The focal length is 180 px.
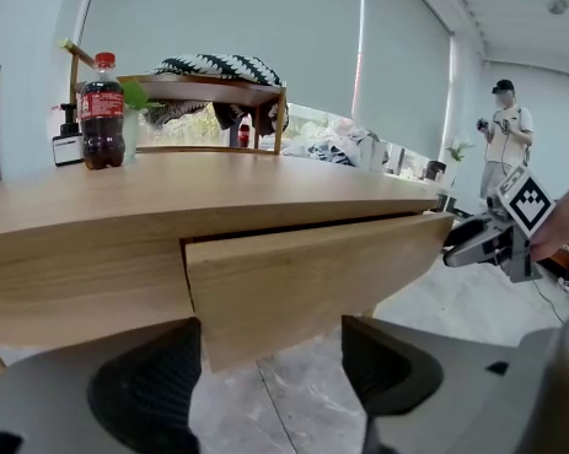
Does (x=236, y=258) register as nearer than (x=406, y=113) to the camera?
Yes

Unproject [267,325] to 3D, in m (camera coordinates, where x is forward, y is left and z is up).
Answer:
(0.103, 0.010, -0.059)

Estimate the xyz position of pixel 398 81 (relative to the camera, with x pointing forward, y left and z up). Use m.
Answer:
(1.266, -1.017, 1.281)

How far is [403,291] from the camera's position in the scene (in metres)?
0.727

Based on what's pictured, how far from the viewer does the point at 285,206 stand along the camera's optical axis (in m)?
0.111

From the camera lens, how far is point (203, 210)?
0.087 m

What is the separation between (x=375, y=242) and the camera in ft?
0.392

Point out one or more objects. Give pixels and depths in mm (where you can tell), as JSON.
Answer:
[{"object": "small dark bottle", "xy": [69, 145]}, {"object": "striped cloth", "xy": [219, 69], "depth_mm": 403}, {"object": "cola bottle", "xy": [105, 114]}, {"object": "drawer", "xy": [298, 279], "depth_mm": 100}, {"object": "desk", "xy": [41, 241]}]

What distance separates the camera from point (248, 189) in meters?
0.129

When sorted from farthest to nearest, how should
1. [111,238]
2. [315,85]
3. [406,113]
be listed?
[406,113]
[315,85]
[111,238]

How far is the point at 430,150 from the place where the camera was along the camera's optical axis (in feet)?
6.102

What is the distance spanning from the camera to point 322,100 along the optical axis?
1.095m

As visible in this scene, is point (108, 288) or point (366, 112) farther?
point (366, 112)

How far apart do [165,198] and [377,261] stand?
0.488ft

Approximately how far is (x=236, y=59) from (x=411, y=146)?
193.3cm

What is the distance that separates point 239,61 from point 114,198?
56.7cm

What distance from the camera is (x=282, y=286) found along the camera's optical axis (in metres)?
0.097

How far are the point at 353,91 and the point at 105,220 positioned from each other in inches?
62.58
